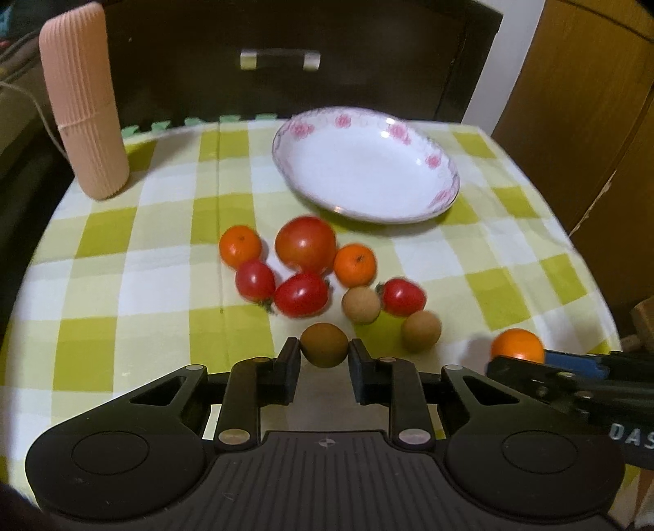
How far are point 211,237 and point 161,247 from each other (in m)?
0.043

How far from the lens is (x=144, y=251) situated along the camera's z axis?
214 mm

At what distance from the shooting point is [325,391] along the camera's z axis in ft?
0.593

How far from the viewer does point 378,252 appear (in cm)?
24.9

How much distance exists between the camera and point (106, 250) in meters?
0.207

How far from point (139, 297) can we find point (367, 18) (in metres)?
0.367

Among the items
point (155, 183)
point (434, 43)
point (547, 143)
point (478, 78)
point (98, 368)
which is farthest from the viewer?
point (547, 143)

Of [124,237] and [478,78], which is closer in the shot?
[124,237]

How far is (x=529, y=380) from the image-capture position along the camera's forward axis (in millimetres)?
123

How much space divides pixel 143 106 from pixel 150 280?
256 mm

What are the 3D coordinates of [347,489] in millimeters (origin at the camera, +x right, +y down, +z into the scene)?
(4, 39, 46)

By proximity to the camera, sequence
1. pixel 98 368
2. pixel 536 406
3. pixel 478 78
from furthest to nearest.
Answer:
pixel 478 78 → pixel 98 368 → pixel 536 406

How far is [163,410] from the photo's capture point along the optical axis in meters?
0.067

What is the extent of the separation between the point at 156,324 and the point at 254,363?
12.3cm

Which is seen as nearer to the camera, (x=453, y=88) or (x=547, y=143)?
(x=453, y=88)

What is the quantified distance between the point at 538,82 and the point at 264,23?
0.811 meters

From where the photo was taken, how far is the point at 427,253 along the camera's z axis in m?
0.256

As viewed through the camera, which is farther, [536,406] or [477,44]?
[477,44]

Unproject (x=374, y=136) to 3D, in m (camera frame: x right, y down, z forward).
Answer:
(0.056, -0.163, 0.325)

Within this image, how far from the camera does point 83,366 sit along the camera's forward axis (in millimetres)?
153

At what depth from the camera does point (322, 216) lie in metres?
0.262

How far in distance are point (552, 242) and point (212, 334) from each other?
14.51 inches

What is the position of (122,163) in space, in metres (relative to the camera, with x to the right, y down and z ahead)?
(-0.196, -0.109, 0.231)
